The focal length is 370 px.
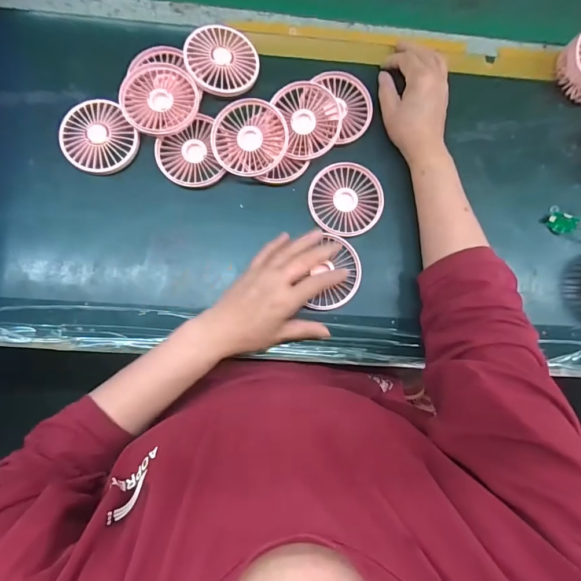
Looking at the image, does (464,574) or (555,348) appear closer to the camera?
(464,574)

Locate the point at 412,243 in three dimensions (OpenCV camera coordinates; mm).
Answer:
(146, -56, 439)

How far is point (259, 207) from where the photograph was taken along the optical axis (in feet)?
1.474

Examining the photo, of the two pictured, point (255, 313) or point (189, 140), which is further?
point (189, 140)

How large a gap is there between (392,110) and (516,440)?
1.211ft

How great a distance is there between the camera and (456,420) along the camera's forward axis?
273mm

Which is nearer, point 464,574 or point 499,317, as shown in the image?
point 464,574

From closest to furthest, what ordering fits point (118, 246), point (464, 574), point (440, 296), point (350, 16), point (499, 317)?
point (464, 574) → point (499, 317) → point (440, 296) → point (118, 246) → point (350, 16)

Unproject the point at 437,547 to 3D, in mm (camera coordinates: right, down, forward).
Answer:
(77, 134, 192)

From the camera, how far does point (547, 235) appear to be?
1.524 ft

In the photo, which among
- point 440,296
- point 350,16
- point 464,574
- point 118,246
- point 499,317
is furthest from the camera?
point 350,16

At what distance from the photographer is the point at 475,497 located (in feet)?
0.716

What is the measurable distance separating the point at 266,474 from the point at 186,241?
0.291 m

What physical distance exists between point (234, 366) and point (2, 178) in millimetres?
346

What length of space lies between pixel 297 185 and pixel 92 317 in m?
0.287

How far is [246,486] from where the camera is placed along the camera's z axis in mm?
228

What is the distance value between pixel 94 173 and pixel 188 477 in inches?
14.28

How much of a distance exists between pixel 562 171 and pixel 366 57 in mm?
295

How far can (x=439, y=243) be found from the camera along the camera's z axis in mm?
407

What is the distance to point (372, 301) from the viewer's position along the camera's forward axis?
443mm

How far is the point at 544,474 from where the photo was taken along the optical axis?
21.7 cm

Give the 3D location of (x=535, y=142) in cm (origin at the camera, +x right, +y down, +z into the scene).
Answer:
(31.8, -19.2, 47.7)

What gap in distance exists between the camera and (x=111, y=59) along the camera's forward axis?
1.483 ft
